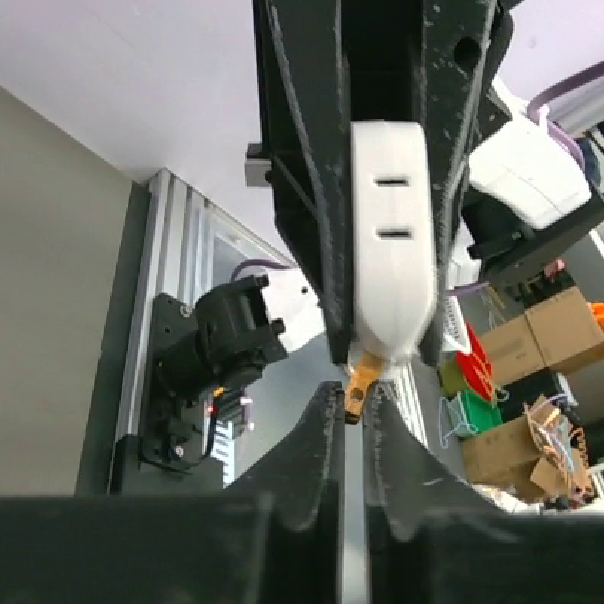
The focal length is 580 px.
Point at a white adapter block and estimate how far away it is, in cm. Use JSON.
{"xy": [393, 232], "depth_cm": 12.4}
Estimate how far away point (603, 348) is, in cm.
401.4
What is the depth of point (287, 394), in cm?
76.4
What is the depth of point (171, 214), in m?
0.737
